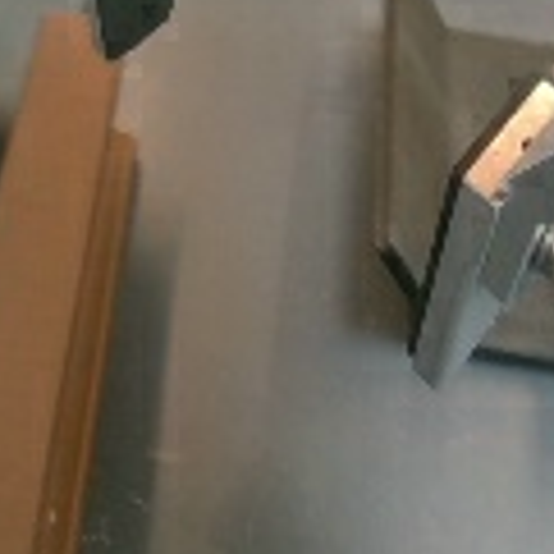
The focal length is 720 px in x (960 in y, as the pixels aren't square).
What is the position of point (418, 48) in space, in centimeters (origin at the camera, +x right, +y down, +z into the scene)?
(5.2, -6.3, 26.6)

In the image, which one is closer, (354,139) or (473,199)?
(473,199)

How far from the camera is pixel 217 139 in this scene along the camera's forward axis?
275 mm

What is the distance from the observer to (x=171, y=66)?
0.29 m

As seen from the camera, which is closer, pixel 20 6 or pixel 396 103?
pixel 396 103

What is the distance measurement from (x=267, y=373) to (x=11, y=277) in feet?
0.28

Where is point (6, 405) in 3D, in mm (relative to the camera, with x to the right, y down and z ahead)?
(-63, 22, 163)

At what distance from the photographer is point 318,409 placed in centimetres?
22.3

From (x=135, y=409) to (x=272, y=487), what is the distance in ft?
0.15

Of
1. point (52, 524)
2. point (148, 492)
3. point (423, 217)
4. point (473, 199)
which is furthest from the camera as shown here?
point (423, 217)

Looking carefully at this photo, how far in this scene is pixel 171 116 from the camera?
0.916 ft

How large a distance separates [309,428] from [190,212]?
0.08m

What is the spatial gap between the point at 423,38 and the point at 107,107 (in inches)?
4.99

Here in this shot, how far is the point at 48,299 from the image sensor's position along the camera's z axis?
17.7cm

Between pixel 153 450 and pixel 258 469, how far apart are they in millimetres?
32

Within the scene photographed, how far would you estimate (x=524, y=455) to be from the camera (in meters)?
0.22

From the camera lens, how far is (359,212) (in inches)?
10.33

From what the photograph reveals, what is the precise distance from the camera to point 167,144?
27.2 cm

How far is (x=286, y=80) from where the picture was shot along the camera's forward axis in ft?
0.96

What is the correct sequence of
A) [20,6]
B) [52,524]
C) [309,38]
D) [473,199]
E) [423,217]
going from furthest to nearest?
[309,38]
[20,6]
[423,217]
[52,524]
[473,199]

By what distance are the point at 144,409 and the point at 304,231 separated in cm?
7.7

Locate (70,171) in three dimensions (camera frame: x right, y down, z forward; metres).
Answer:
(-0.058, -0.022, 0.198)

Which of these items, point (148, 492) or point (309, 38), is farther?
point (309, 38)
